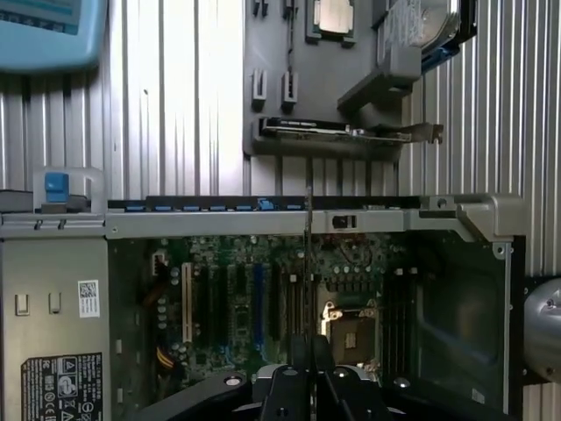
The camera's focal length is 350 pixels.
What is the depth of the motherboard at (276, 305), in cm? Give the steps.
Physical size ≈ 28.2 cm
Edge pixels: (151, 319), (383, 295)
Size in pixels = √((383 − 151)² + (319 − 295)²) = 233 px
Distance from the camera = focal length × physical size / size in pixels = 350 × 28.2 / 233 = 42.4 cm
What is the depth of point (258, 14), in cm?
41.4
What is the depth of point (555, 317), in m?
0.474
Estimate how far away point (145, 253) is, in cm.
36.7
